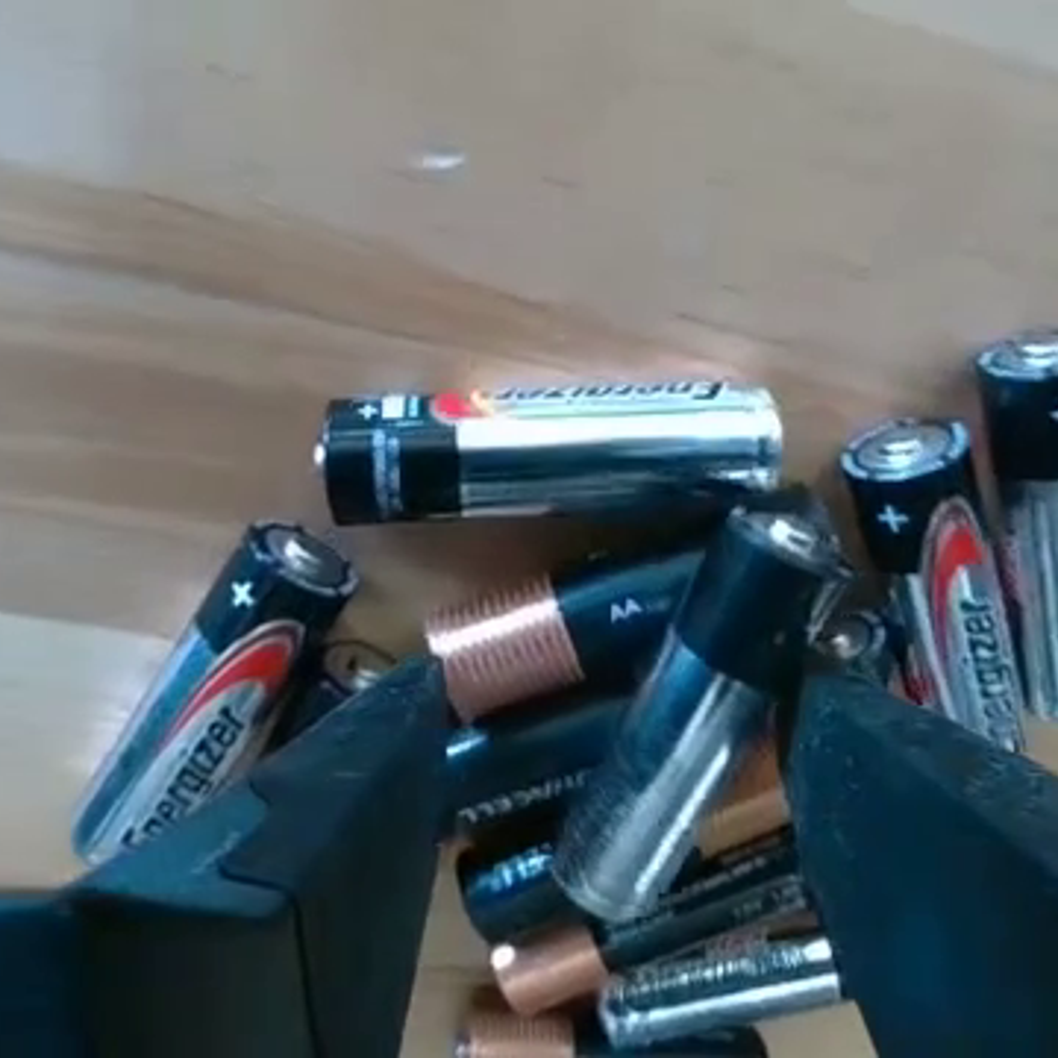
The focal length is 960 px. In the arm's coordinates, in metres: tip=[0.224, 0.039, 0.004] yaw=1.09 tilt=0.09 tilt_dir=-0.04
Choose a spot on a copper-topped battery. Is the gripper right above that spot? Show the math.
Copper-topped battery: pixel (551, 633)
Where the gripper would land: (625, 692)
Offset right in the image ≈ -0.008 m
Offset up in the image ≈ 0.005 m
Image right, in the arm's axes = (cos(yaw), sin(yaw)) = (cos(1.09), sin(1.09)) = (0.462, 0.887)
Image up, in the arm's axes = (-sin(yaw), cos(yaw)) = (-0.887, 0.462)
Move = offset right * image right + offset up * image up = -0.008 * (0.462, 0.887) + 0.005 * (-0.887, 0.462) = (-0.008, -0.005) m
Target = tip + move = (0.224, 0.039) + (-0.008, -0.005) = (0.216, 0.034) m
Distance to move = sqrt((-0.008)^2 + (-0.005)^2) = 0.009 m
Lined up (within 0.02 m)? 0.009 < 0.02, so yes
